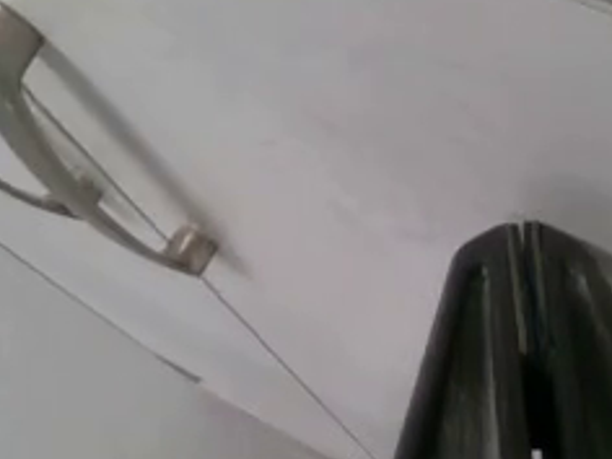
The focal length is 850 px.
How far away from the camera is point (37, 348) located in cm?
99.7

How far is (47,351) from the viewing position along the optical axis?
3.256 feet

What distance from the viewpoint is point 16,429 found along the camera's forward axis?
0.979 m

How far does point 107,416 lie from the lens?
94.7 centimetres

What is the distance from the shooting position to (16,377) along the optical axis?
3.268 feet

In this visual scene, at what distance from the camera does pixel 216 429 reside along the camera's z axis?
907 mm

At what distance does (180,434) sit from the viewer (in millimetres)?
918
